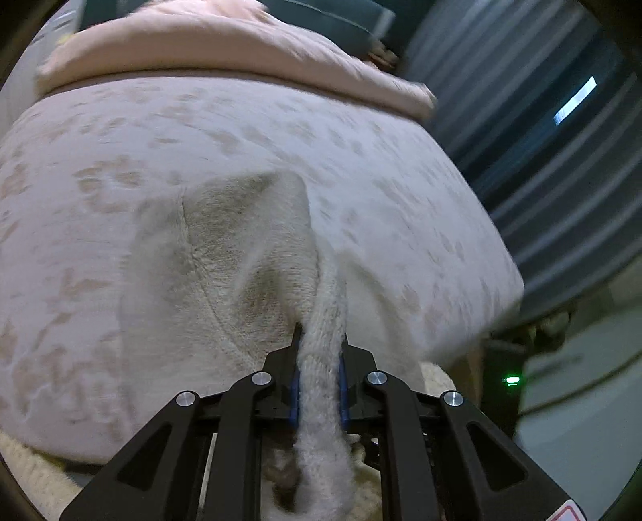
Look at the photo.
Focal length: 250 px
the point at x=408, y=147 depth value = 0.783 metres
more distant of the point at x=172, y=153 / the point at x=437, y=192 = the point at x=437, y=192
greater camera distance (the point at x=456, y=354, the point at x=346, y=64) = the point at x=346, y=64
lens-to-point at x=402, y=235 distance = 0.469 metres
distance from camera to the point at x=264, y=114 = 0.500 metres
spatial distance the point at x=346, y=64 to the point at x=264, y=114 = 0.523 metres
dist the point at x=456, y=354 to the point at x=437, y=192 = 0.489 metres
